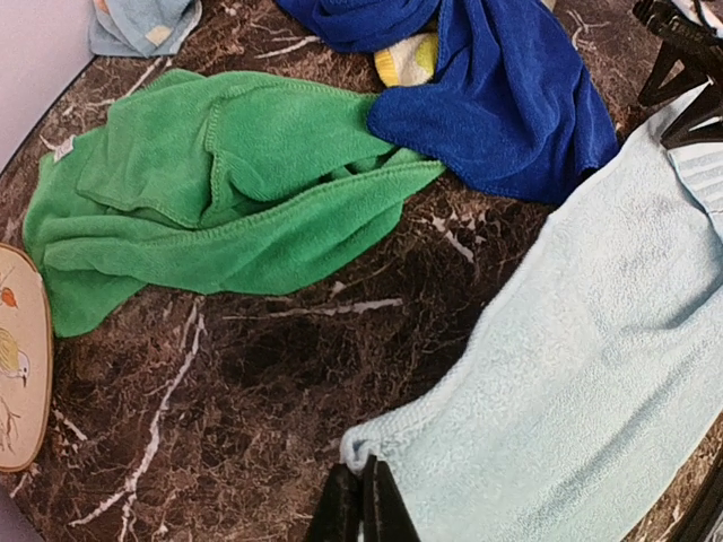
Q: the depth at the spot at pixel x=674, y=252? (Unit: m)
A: ~0.234 m
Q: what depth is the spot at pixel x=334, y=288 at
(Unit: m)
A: ~0.246 m
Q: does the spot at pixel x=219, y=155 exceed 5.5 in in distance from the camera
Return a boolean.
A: true
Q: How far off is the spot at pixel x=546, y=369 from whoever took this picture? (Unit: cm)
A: ~22.8 cm
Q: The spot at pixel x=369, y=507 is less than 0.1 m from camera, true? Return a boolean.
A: true
